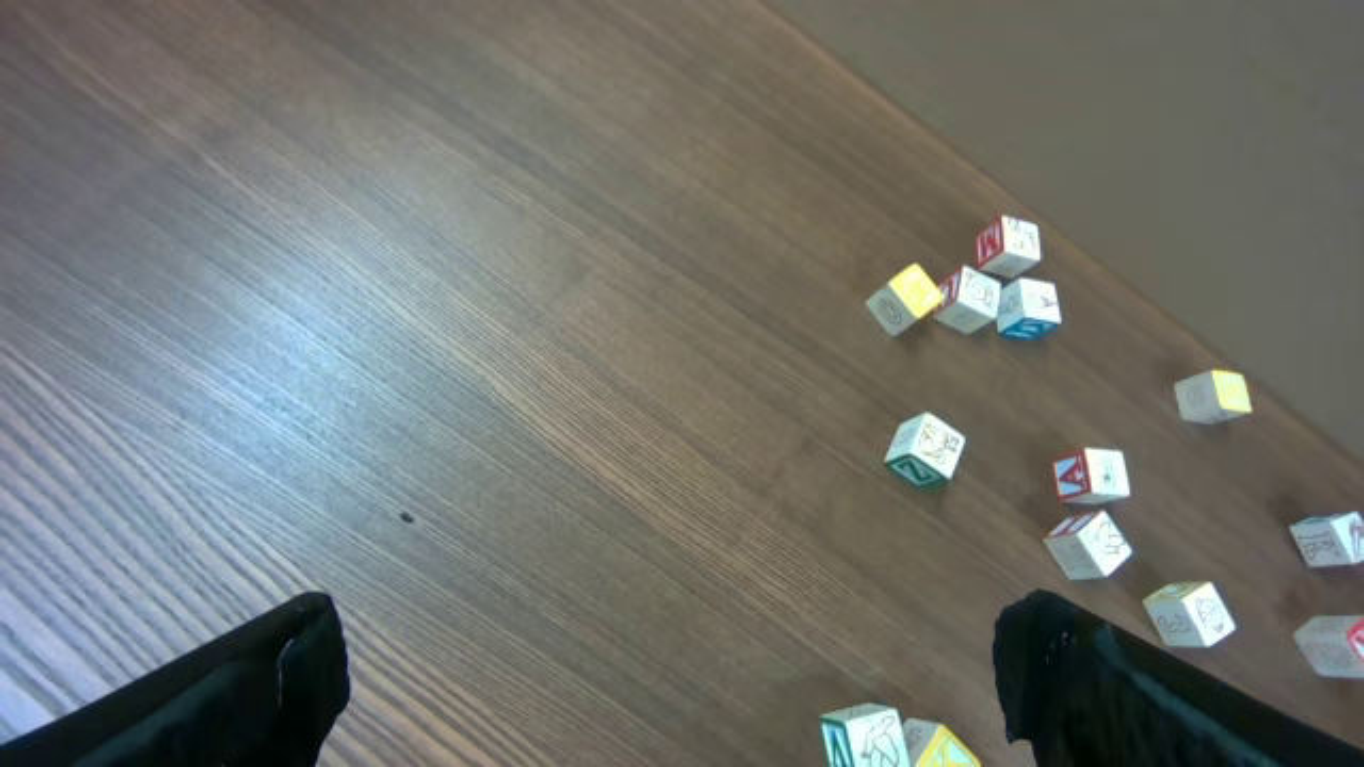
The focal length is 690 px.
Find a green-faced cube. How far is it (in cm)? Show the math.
Pixel: (930, 444)
Endpoints: (895, 435), (956, 466)
Apparent size = sqrt((956 - 895)**2 + (466 - 435)**2) = 68 px
True size ~ 3.8 cm
Depth = focal length * true size / apparent size = 690 * 3.8 / 68 = 38.6 cm
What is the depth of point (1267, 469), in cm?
51.7
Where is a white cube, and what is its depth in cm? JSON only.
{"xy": [1186, 608], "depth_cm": 41.7}
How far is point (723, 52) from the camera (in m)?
0.510
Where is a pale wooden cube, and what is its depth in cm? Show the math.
Pixel: (1328, 638)
Endpoints: (1328, 616), (1328, 676)
Apparent size = 676 - 616 = 60 px
True size ~ 3.9 cm
Depth = focal length * true size / apparent size = 690 * 3.9 / 60 = 44.9 cm
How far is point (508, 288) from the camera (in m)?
0.397
